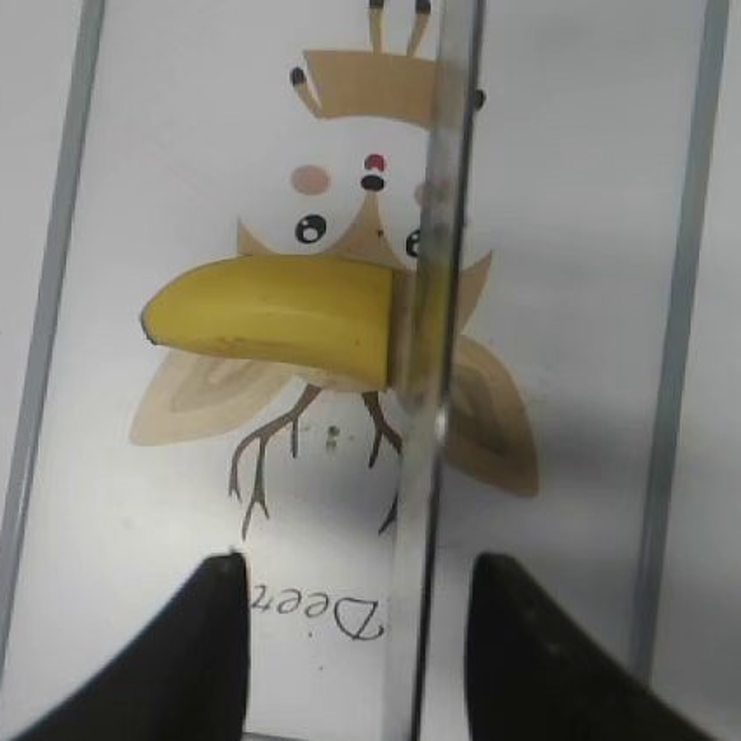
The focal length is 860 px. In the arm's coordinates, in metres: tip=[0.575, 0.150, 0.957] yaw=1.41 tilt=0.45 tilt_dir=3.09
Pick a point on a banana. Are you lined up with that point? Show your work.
Banana: pixel (314, 312)
Where the gripper would land: (371, 522)
Offset right in the picture ≈ -0.018 m
Offset up in the picture ≈ 0.065 m
Picture right, in the arm's axes = (cos(yaw), sin(yaw)) = (cos(1.41), sin(1.41)) = (0.160, 0.987)
Picture up, in the arm's axes = (-sin(yaw), cos(yaw)) = (-0.987, 0.160)
Move = offset right * picture right + offset up * picture up = -0.018 * (0.160, 0.987) + 0.065 * (-0.987, 0.160) = (-0.067, -0.007) m
Target = tip + move = (0.575, 0.150) + (-0.067, -0.007) = (0.508, 0.143) m
Distance to move = sqrt((-0.067)^2 + (-0.007)^2) = 0.067 m
Lined up (within 0.02 m)? 0.067 >= 0.02, so no
